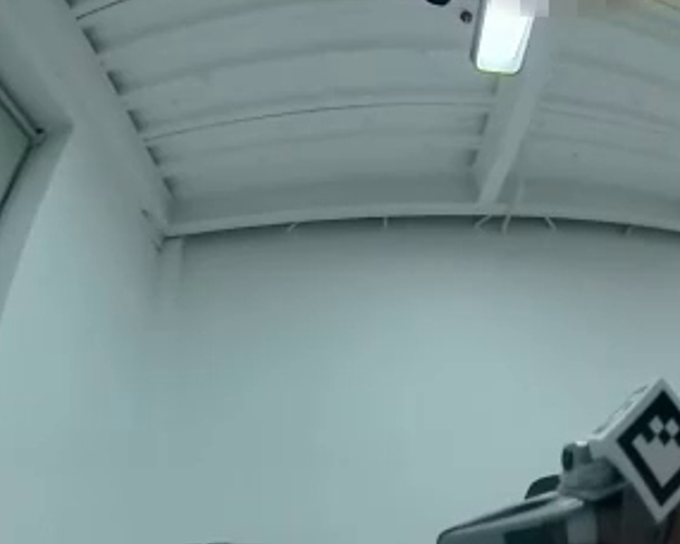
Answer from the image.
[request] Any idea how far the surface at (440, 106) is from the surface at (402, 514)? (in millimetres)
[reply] The distance is about 1821 millimetres.
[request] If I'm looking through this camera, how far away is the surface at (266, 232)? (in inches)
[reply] The camera is 82.9 inches from the surface at (266, 232).
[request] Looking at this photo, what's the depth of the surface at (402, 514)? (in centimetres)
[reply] 139.7 centimetres.
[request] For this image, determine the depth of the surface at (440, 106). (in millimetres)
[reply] Roughly 1799 millimetres.
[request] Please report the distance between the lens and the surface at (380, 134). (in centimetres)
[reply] 188.9 centimetres, roughly.
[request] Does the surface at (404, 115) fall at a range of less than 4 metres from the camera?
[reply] Yes.
